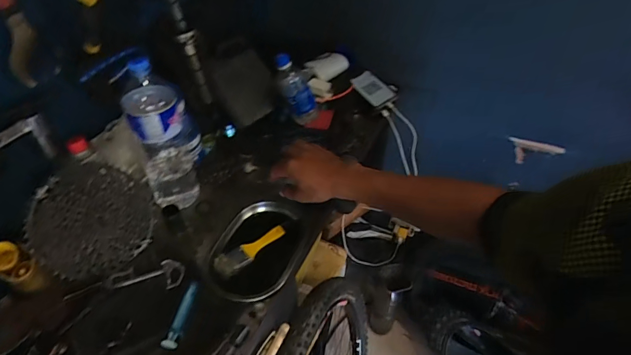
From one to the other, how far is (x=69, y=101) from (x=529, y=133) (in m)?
1.049

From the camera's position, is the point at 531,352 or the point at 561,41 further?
the point at 531,352

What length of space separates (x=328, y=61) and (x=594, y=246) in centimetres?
89.5

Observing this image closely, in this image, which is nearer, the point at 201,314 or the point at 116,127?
the point at 201,314

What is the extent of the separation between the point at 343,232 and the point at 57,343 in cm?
84.4

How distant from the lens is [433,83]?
1.110m

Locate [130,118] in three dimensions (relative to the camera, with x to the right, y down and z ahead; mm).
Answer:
(-313, -100, 678)

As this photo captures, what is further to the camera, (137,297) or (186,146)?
(186,146)

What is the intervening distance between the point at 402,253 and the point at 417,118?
495 mm

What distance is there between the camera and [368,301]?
1.569 m

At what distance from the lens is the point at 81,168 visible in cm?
67.9

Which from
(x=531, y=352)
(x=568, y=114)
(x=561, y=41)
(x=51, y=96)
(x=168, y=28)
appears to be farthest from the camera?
(x=531, y=352)

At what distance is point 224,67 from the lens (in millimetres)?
898

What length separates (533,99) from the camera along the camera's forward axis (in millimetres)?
981

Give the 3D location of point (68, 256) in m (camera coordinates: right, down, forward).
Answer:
(-0.408, 0.131, 0.662)

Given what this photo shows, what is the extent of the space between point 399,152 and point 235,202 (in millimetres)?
488

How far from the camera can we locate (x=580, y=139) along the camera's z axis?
1077 millimetres

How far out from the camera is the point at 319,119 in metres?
0.935

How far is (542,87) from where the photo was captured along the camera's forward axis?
0.960 m

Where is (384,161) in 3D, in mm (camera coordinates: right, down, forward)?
(197, -45, 1138)

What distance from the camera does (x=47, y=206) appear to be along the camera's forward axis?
2.115 feet

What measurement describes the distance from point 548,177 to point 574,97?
234 mm

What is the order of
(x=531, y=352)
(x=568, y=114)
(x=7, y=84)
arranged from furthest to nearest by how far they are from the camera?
(x=531, y=352), (x=568, y=114), (x=7, y=84)
